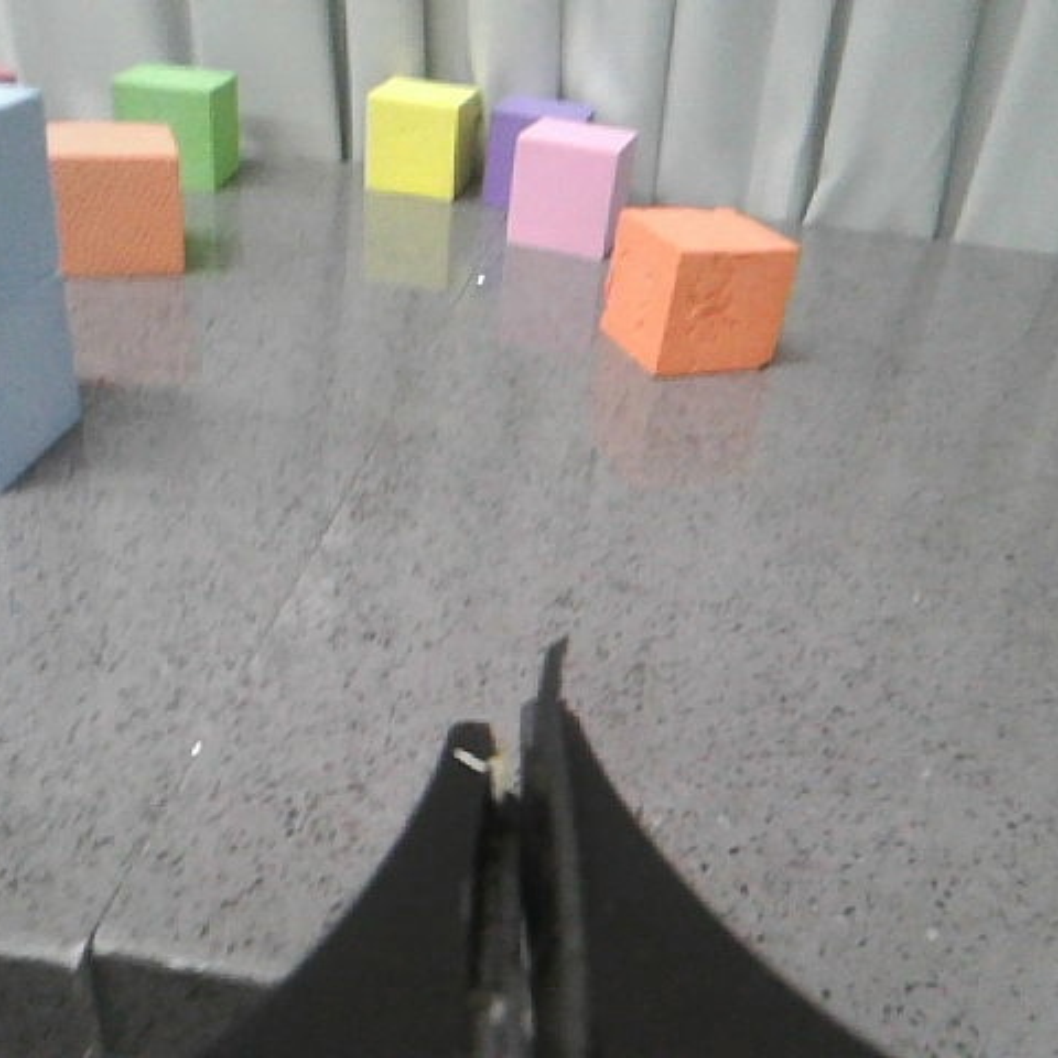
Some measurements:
Tell me if the block seen at (702,281) would slide into a 110 millimeters opening without touching the sides.
Yes
please estimate depth for the block seen at (702,281)
I need it in mm.
480 millimeters
